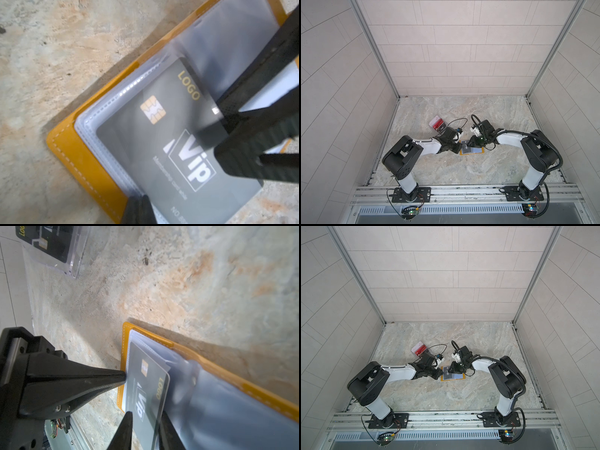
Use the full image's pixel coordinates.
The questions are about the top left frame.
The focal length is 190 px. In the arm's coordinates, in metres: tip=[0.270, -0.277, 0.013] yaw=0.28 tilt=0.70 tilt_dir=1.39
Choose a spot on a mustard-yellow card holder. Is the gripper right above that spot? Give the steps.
Mustard-yellow card holder: pixel (87, 160)
Spot straight below the gripper: (130, 201)
Gap right in the image ~ -0.025 m
Gap up in the image ~ 0.022 m
Image right, in the arm's axes = (cos(yaw), sin(yaw)) = (cos(0.28), sin(0.28)) = (0.961, 0.276)
Image up, in the arm's axes = (-sin(yaw), cos(yaw)) = (-0.276, 0.961)
Move = gap right * image right + gap up * image up = -0.025 * (0.961, 0.276) + 0.022 * (-0.276, 0.961) = (-0.030, 0.014) m
Goal = tip + move = (0.270, -0.277) + (-0.030, 0.014) = (0.240, -0.263) m
Length of the move = sqrt((-0.030)**2 + 0.014**2) = 0.033 m
Lined up (within 0.02 m)? 0.033 >= 0.02, so no
